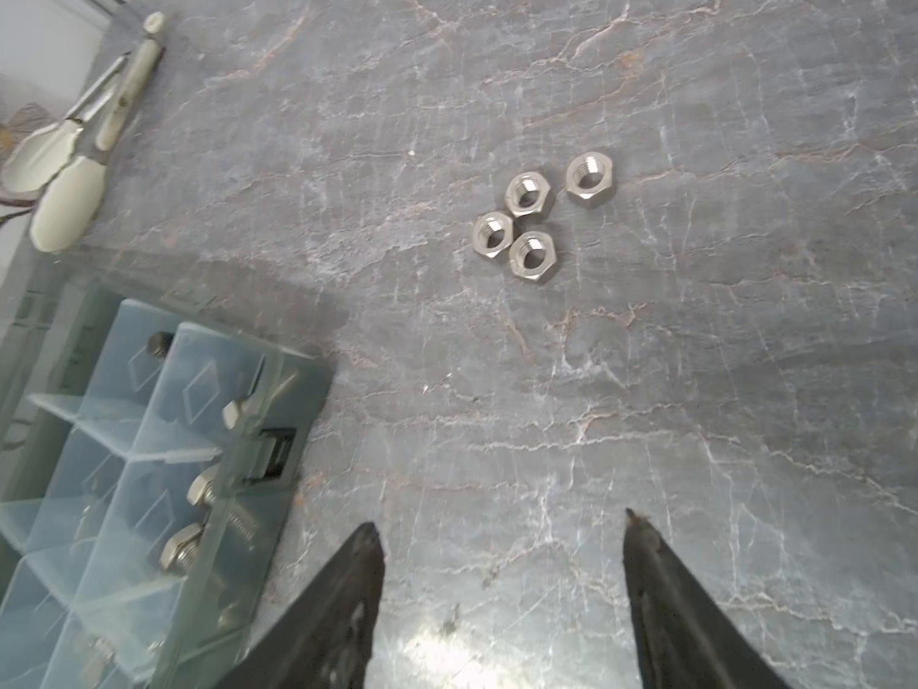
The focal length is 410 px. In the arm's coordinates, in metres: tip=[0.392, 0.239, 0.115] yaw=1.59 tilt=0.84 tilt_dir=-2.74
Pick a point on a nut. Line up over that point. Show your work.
Nut: pixel (591, 168)
Spot straight below the gripper: (583, 496)
Gap right in the image: about 0.017 m
Gap up in the image: about 0.151 m
Image right, in the arm's axes = (cos(yaw), sin(yaw)) = (cos(1.59), sin(1.59)) = (-0.019, 1.000)
Image up, in the arm's axes = (-sin(yaw), cos(yaw)) = (-1.000, -0.019)
Move = gap right * image right + gap up * image up = 0.017 * (-0.019, 1.000) + 0.151 * (-1.000, -0.019) = (-0.151, 0.014) m
New position = tip + move = (0.392, 0.239) + (-0.151, 0.014) = (0.241, 0.253) m
Length of the move = sqrt((-0.151)^2 + 0.014^2) = 0.152 m
Lined up already (within 0.02 m)? 0.152 >= 0.02, so no
